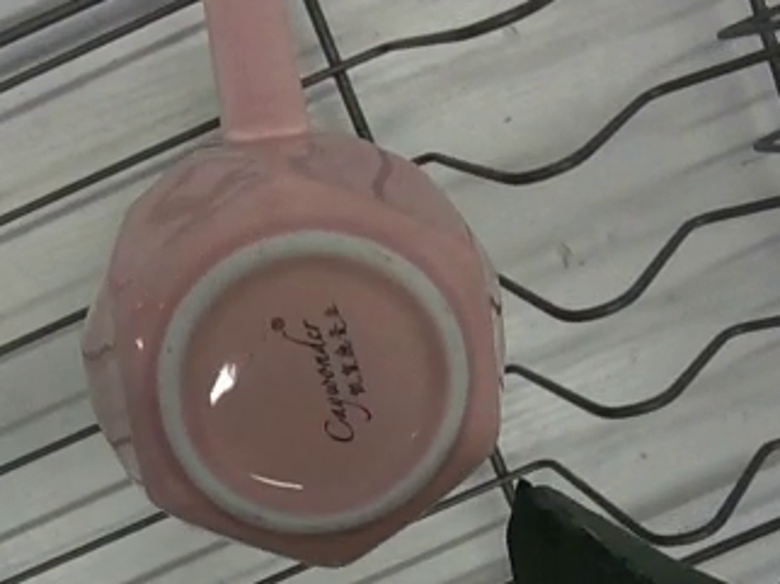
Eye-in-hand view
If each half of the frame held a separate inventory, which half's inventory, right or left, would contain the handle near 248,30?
left

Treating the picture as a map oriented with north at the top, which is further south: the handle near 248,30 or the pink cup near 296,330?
the pink cup

